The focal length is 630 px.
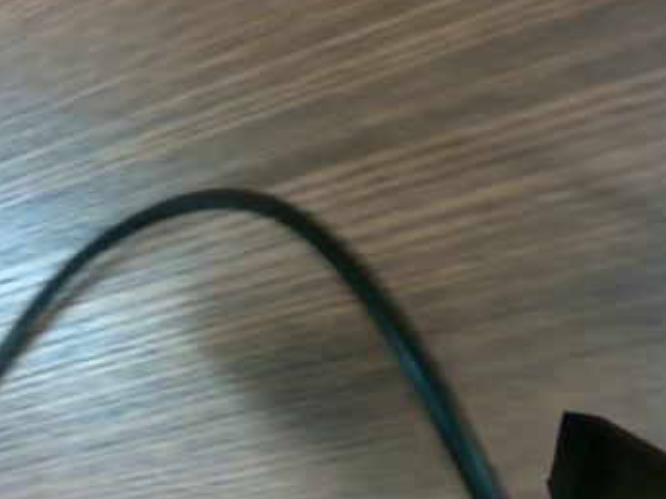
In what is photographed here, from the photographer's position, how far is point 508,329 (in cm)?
12.6

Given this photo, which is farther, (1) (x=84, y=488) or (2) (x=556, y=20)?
(1) (x=84, y=488)

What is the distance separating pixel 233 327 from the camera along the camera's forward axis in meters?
0.133

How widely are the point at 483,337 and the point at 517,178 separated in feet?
0.103

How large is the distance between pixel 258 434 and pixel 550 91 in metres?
0.090

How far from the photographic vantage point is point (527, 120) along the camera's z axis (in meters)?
0.122

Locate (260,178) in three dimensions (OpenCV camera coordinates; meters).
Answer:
(-0.015, -0.015, 0.129)

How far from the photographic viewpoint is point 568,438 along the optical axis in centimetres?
10.1

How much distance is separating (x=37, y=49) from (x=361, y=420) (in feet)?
0.350

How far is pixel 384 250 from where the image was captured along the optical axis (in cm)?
12.7

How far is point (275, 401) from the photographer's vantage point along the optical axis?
13.3cm

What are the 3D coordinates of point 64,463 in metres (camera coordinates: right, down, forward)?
(-0.062, 0.049, 0.141)

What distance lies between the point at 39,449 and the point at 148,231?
0.059 metres

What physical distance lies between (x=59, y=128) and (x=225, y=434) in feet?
0.251

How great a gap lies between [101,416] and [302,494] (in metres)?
0.048

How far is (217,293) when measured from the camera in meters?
0.133

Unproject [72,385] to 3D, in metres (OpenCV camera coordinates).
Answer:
(-0.059, 0.031, 0.139)

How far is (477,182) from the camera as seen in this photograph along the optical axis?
0.124m

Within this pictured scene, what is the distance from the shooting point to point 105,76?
5.13 inches
